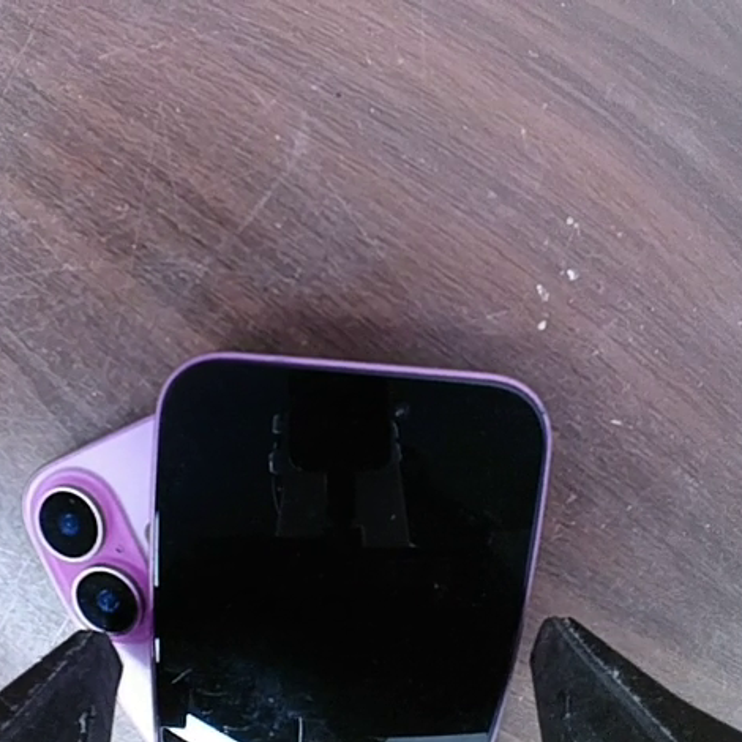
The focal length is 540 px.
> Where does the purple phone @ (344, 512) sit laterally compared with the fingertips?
right: 0.3 cm
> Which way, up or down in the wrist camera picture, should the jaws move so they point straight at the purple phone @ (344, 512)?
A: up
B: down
A
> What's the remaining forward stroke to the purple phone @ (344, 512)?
1.1 cm
